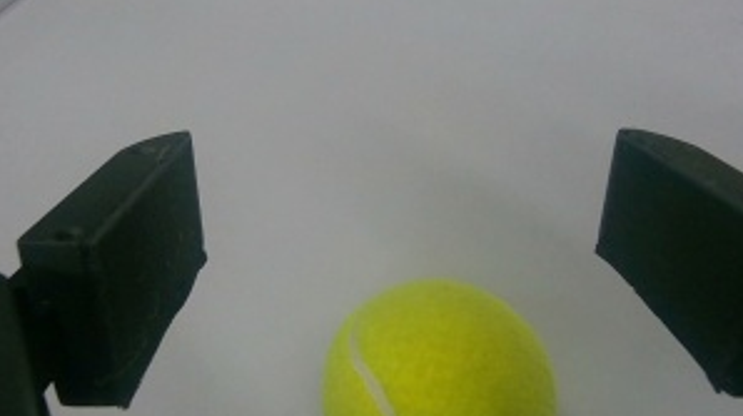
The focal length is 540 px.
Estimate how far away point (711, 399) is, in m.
0.17
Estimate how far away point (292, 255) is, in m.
0.23
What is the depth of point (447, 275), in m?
0.21
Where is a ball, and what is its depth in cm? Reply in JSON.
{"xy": [442, 382], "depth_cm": 13.1}
